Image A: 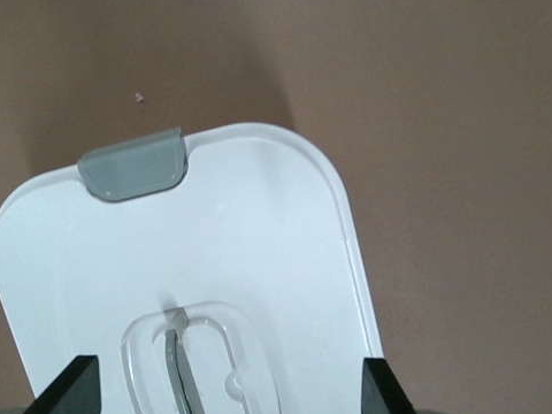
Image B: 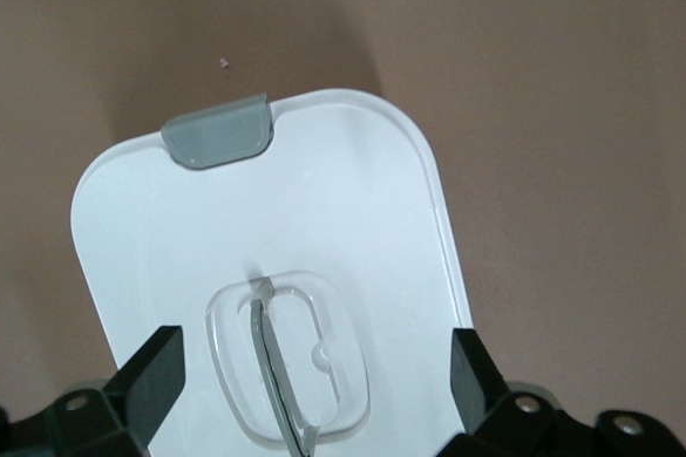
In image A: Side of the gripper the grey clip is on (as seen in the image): left
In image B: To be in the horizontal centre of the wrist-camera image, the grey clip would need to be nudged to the right.
